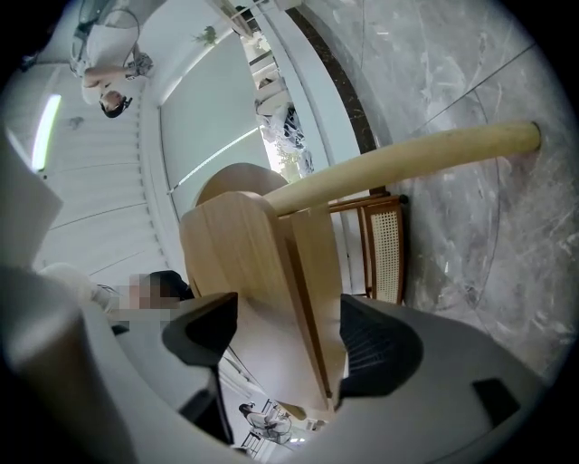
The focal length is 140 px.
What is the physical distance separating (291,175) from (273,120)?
532 mm

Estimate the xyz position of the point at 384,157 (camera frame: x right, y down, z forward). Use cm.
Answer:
(8.2, -6.2, 9.4)

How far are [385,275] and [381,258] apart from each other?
100mm

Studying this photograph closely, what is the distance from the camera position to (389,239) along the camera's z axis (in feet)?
1.635

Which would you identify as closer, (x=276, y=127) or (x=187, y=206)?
(x=276, y=127)

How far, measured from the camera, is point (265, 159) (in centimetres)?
106.8

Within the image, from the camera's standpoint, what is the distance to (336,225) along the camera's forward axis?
868 millimetres

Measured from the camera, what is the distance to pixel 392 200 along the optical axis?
0.472 meters

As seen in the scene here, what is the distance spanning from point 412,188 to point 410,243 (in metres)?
0.253

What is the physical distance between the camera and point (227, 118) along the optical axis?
1.061 meters

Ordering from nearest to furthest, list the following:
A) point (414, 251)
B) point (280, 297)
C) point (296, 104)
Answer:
point (280, 297), point (414, 251), point (296, 104)

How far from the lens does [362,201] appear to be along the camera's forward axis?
56.4 cm

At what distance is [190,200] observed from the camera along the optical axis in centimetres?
158.3

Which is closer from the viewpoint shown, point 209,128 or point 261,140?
point 261,140

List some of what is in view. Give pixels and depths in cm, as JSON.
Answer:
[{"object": "wooden panel", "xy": [270, 291], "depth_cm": 8.5}]

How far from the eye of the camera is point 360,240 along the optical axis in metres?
0.843

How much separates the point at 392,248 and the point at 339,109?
825 millimetres

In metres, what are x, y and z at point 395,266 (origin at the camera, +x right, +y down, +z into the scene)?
(0.489, 0.168, 0.515)
